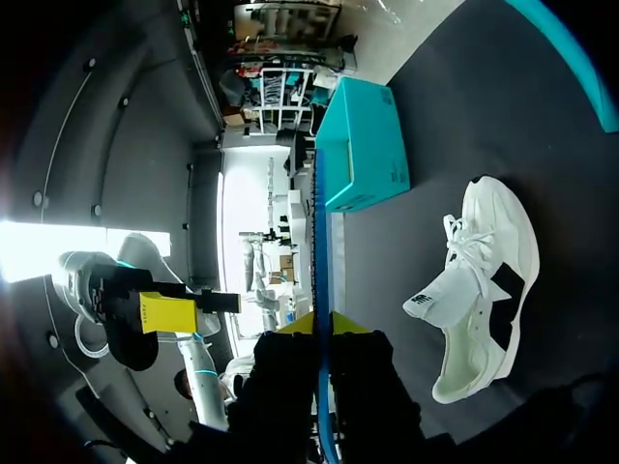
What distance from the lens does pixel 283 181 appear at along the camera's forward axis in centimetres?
440.4

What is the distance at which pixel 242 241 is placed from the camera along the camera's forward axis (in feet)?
5.291

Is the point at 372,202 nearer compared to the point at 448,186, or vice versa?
the point at 448,186

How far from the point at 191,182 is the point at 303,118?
9.989ft

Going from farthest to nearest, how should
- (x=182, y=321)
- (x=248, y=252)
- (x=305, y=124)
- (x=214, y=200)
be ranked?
(x=214, y=200) > (x=305, y=124) > (x=248, y=252) > (x=182, y=321)

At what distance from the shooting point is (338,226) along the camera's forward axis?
95.0 cm

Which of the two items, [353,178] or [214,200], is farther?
[214,200]

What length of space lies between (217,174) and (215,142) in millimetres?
888

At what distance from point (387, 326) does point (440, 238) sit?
0.320 m

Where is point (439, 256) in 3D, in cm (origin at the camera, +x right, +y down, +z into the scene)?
(21.4, 3.5, 33.6)

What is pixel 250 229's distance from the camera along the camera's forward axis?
4.371 m

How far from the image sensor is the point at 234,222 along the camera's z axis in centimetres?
432.9

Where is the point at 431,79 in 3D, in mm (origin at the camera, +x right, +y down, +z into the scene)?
(215, -318, 273)

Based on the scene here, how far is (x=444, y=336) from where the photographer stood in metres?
0.303

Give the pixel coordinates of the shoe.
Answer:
(484, 280)

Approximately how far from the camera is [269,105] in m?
3.140

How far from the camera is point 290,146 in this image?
394.0 centimetres

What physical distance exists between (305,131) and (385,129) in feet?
11.819

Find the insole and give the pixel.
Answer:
(321,233)
